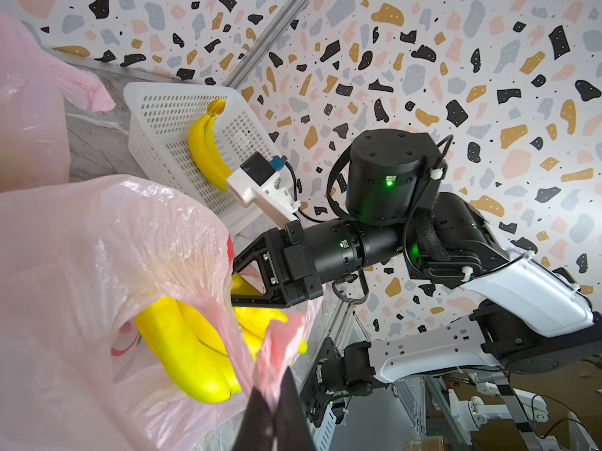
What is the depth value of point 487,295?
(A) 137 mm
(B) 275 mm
(B)
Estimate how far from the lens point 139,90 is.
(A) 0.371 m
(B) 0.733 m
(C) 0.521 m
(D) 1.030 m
(A)
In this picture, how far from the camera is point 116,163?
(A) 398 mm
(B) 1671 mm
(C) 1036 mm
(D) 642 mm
(A)
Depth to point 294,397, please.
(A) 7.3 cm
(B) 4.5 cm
(A)
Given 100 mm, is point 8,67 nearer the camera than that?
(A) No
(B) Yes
(A)
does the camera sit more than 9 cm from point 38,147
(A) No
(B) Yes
(B)
